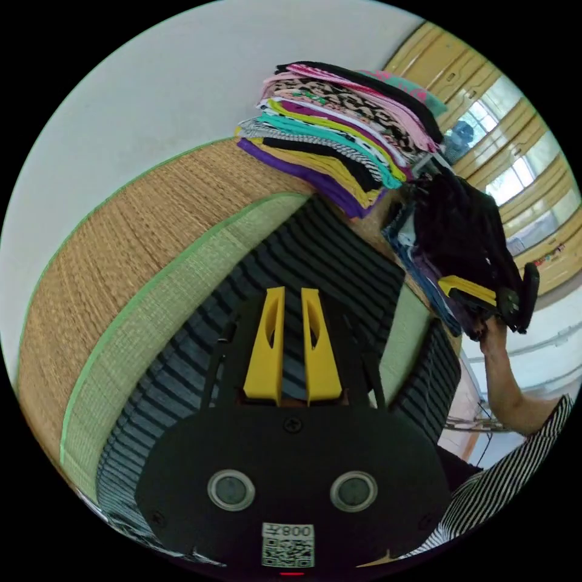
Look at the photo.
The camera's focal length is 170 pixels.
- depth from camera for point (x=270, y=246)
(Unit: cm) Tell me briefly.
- From the lens, point (x=270, y=246) is about 26.4 centimeters away.
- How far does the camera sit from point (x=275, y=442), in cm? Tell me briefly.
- The depth of point (x=275, y=442) is 4.2 centimeters.
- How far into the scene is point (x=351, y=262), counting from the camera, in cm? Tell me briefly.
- Point (x=351, y=262) sits 30.9 centimeters from the camera.
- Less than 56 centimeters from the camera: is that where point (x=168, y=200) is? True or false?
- true
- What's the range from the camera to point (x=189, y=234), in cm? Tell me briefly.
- Seen from the camera, point (x=189, y=234) lies at a depth of 23.1 centimeters.
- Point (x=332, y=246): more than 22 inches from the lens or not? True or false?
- false
